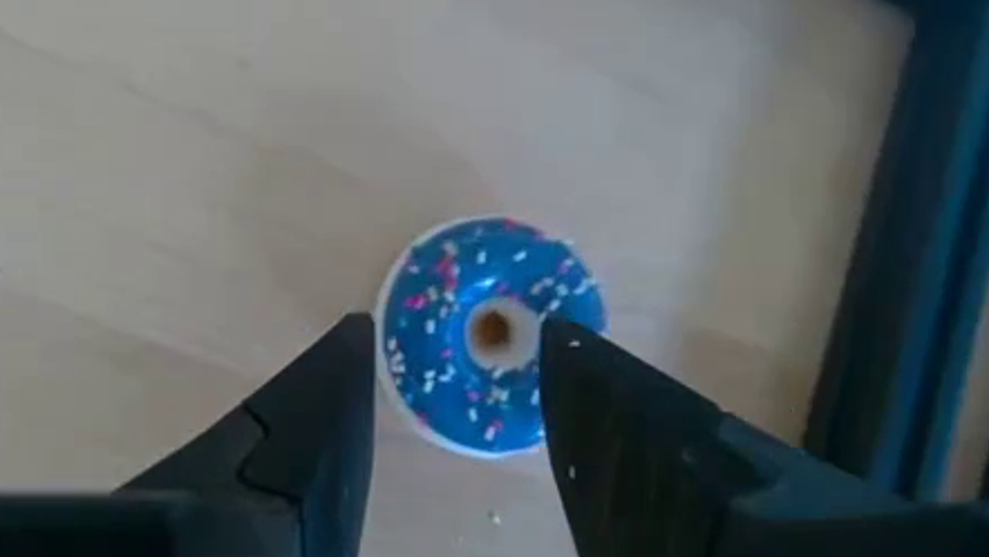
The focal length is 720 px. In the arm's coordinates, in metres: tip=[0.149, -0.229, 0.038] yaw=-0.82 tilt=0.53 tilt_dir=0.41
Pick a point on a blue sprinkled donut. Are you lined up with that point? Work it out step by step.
Blue sprinkled donut: at (488, 276)
Going straight down, the gripper lands at: (436, 361)
Gap right in the picture: about 0.010 m
Gap up in the picture: about 0.015 m
Picture right, in the arm's axes = (cos(yaw), sin(yaw)) = (cos(-0.82), sin(-0.82)) = (0.682, -0.731)
Picture up, in the arm's axes = (-sin(yaw), cos(yaw)) = (0.731, 0.682)
Move = gap right * picture right + gap up * picture up = 0.010 * (0.682, -0.731) + 0.015 * (0.731, 0.682) = (0.018, 0.003) m
Target = tip + move = (0.149, -0.229) + (0.018, 0.003) = (0.167, -0.226) m
Distance to move = sqrt(0.018^2 + 0.003^2) = 0.018 m
Lined up (within 0.02 m)? 0.018 < 0.02, so yes
